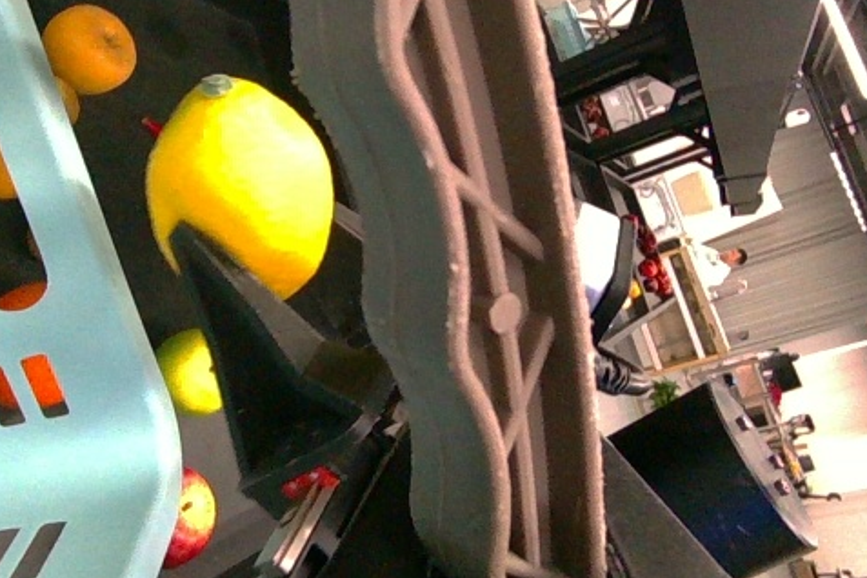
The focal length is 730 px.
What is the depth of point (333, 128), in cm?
6.7
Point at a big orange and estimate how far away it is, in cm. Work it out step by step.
Position in the image: (88, 40)
Opposite edges: (77, 6), (105, 91)
Size in the image = sqrt((105 - 77)**2 + (91 - 6)**2) = 89 px
Actual size ~ 7.7 cm
Distance from the camera = focal length * actual size / size in the image = 730 * 7.7 / 89 = 63.2 cm
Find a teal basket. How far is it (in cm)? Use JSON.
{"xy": [8, 537], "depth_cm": 21.7}
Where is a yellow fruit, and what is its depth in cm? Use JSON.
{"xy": [237, 200], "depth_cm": 19.8}
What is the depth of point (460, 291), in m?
0.063
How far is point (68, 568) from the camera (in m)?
0.205
